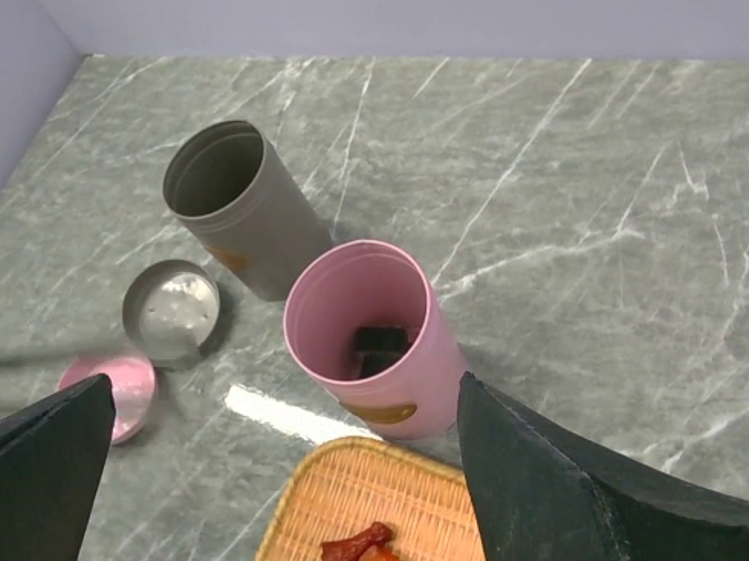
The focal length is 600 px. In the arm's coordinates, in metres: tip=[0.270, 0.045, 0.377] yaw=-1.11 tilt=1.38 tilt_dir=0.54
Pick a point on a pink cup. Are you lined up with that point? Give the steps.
Pink cup: pixel (364, 283)
Where the gripper would land if lowered vertically: (490, 552)
Offset right in the picture ≈ -0.055 m
Offset up in the picture ≈ 0.188 m
Picture right, in the arm's axes = (cos(yaw), sin(yaw)) = (cos(-1.11), sin(-1.11)) = (0.445, -0.896)
Picture up, in the arm's axes = (-sin(yaw), cos(yaw)) = (0.896, 0.445)
Move = offset right × picture right + offset up × picture up = -0.055 × (0.445, -0.896) + 0.188 × (0.896, 0.445) = (0.144, 0.133) m
Goal = tip + move = (0.270, 0.045) + (0.144, 0.133) = (0.414, 0.178) m
Length of the move = √(0.144² + 0.133²) = 0.196 m
Lined up (within 0.02 m)? 0.196 ≥ 0.02, so no
